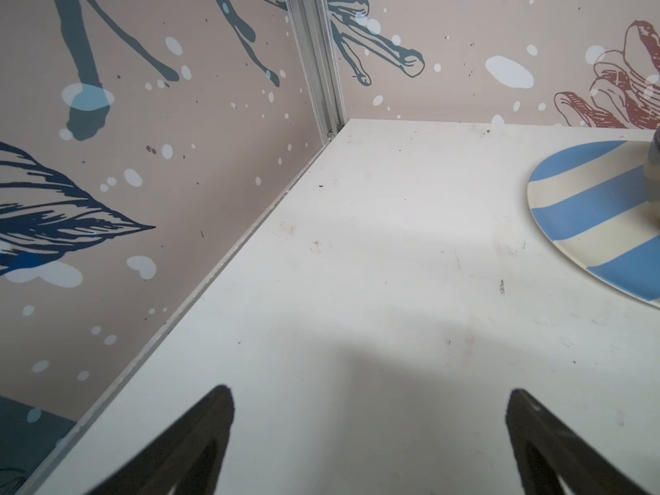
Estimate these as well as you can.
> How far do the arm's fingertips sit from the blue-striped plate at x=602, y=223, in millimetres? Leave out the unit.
238
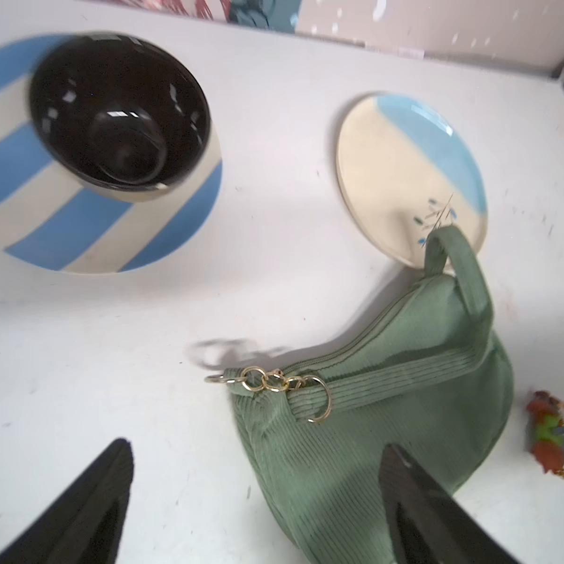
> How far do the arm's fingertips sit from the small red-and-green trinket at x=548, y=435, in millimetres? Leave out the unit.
381
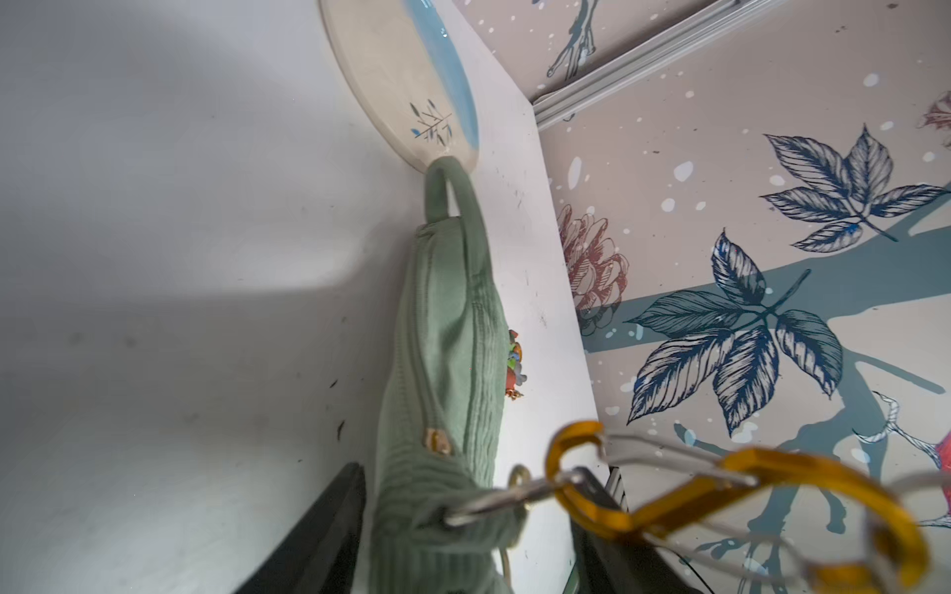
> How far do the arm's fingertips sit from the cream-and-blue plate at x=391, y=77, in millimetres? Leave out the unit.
300
